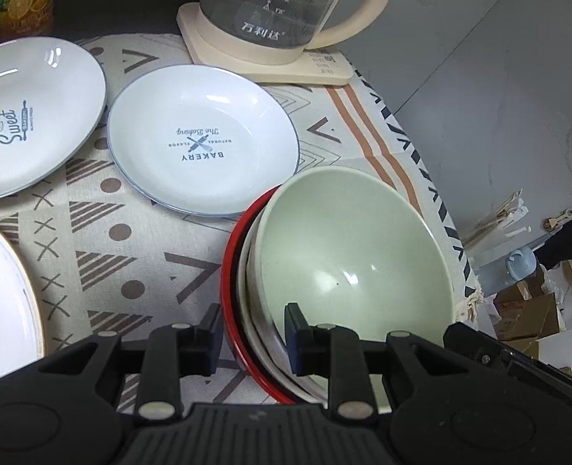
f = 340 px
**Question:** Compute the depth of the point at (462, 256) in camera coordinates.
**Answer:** About 0.393 m

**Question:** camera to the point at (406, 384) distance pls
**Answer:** About 0.073 m

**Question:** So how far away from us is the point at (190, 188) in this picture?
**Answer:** About 0.275 m

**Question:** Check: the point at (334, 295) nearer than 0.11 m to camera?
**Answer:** No

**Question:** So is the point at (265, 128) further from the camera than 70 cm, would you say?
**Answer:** No

